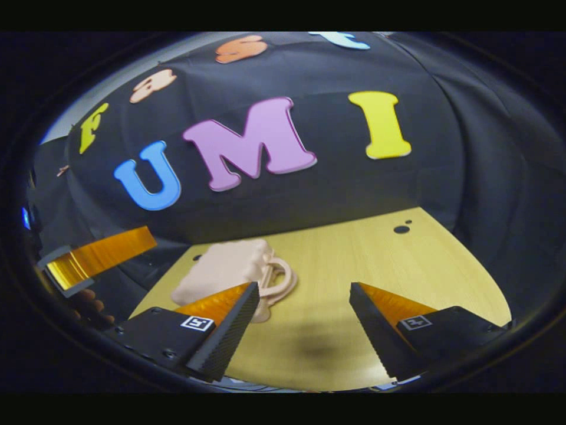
measured depth of the surface at (437, 239) (inches) = 17.5
depth margin the surface at (453, 225) over the surface at (444, 149) (inches) = 6.9
depth of the wooden table near (394, 265) (inches) = 17.2
the surface at (296, 125) depth (inches) = 20.3
depth reading for the surface at (321, 186) (inches) = 24.2
